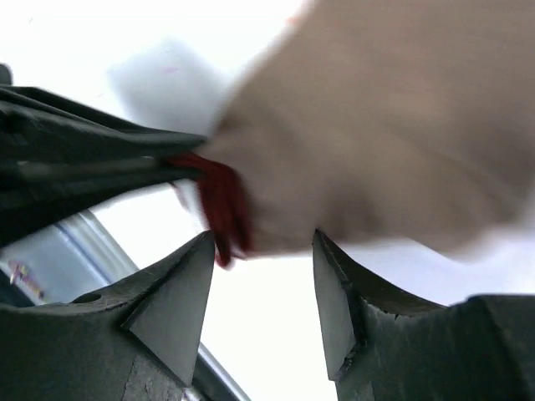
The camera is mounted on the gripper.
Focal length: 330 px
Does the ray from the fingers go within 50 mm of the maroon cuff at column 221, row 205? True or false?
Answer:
true
